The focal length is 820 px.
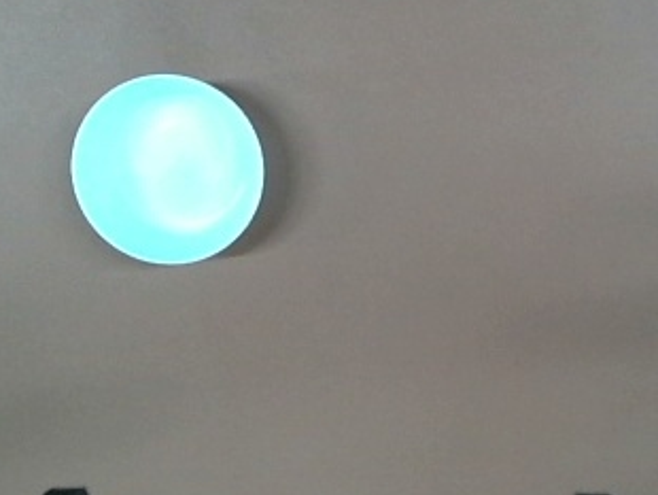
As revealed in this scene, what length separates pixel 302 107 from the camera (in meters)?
0.552

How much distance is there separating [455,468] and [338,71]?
0.960ft

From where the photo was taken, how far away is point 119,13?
54.8cm

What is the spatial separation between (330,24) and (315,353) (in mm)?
226

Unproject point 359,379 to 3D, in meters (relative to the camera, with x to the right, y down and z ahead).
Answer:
(0.022, 0.092, 0.584)

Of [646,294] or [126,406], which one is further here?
[126,406]

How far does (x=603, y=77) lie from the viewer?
1.754ft

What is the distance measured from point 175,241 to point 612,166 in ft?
0.982

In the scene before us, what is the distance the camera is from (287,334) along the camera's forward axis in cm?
58.1

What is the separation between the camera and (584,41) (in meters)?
0.531

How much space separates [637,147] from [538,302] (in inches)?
4.98

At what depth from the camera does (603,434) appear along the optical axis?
580mm

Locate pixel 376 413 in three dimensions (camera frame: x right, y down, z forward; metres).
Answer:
(0.035, 0.117, 0.588)

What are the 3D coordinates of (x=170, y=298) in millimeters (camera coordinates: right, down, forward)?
(-109, 35, 582)

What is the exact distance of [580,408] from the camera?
578mm

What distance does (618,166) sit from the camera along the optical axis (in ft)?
1.788

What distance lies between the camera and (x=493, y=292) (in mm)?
567

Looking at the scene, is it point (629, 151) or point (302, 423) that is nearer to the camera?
point (629, 151)

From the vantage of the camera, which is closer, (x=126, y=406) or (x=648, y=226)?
(x=648, y=226)

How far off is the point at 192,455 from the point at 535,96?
349 mm

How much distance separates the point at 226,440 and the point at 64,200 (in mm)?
202
